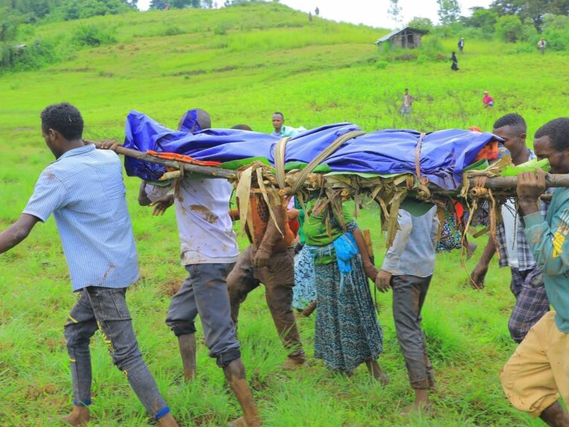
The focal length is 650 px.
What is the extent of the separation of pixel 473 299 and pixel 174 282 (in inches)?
117

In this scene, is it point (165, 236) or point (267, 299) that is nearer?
point (267, 299)

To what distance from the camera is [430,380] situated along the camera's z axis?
448cm

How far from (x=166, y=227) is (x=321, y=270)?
473cm

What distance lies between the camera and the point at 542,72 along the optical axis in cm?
2905

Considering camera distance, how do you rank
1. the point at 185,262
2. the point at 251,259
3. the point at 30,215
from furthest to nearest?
the point at 251,259, the point at 185,262, the point at 30,215

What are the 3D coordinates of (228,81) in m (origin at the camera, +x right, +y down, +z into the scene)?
(-2.79, -6.56, 32.44)

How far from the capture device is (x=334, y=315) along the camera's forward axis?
4.56m

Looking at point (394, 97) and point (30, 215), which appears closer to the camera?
point (30, 215)

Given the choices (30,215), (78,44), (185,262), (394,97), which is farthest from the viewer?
(78,44)

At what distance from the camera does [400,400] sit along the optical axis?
427cm

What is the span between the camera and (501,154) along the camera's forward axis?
3566 mm

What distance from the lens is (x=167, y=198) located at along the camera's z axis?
436cm

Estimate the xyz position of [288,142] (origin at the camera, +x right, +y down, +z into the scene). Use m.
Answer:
(0.02, -0.41, 3.79)

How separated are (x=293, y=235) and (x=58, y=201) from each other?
224 centimetres

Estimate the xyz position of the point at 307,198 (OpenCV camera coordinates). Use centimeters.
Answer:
(13, -8, 362)

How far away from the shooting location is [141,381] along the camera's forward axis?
3585 millimetres

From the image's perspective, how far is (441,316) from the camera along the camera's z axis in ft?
17.3

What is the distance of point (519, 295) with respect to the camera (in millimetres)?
4089

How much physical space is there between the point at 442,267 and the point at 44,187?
5.12 metres

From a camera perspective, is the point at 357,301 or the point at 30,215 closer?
the point at 30,215

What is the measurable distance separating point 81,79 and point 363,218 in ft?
98.9

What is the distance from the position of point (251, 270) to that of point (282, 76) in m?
28.5
